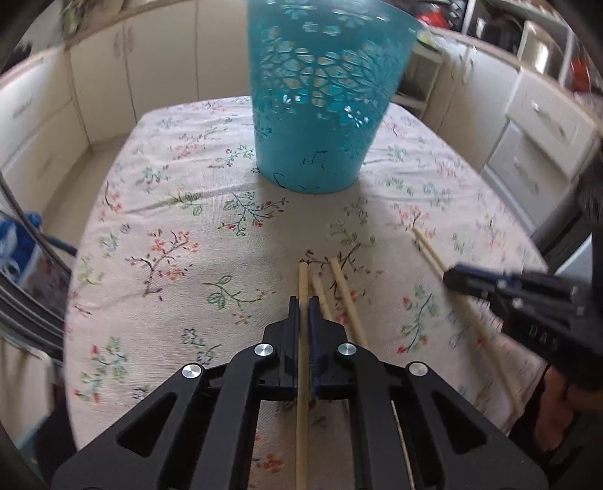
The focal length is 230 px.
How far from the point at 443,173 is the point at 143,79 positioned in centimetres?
127.0

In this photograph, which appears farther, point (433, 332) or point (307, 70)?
point (433, 332)

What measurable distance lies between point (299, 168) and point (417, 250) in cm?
11.5

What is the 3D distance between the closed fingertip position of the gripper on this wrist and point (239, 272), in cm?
4.2

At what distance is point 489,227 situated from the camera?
0.672 feet

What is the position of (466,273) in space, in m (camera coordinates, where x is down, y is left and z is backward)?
(0.020, -0.116, -0.131)

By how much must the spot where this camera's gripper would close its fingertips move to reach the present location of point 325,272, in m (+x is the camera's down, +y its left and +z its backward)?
(-0.017, -0.017, -0.019)

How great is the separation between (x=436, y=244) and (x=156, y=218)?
23.4 centimetres

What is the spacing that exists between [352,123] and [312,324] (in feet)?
0.422

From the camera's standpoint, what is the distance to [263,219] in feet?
0.558

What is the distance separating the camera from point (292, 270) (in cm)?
14.7

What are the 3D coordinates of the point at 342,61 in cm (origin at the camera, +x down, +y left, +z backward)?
(-10.4, -2.4, -9.9)

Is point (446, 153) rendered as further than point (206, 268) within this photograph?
Yes

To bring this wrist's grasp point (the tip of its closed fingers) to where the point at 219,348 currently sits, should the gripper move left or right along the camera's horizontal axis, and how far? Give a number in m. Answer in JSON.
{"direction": "left", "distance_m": 0.043}

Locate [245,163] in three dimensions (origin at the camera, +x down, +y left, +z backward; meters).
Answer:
(-0.078, 0.052, -0.210)

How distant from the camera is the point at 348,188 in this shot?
0.678ft

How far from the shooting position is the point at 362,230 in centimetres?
17.6

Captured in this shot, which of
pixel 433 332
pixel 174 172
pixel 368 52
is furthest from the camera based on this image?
pixel 174 172

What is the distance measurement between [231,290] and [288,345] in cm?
6.1

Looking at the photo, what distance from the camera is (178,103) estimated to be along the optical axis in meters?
0.892

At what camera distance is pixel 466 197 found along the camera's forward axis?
0.765ft

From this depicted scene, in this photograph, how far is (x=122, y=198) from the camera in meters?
0.163

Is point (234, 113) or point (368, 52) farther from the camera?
point (234, 113)

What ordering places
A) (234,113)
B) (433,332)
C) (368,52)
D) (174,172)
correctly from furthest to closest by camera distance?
(234,113) → (174,172) → (433,332) → (368,52)

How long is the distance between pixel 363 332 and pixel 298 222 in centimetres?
9.2

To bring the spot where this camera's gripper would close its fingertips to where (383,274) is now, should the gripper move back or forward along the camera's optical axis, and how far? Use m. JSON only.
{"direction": "forward", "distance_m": 0.024}

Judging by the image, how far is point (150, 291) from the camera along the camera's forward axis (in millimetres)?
121
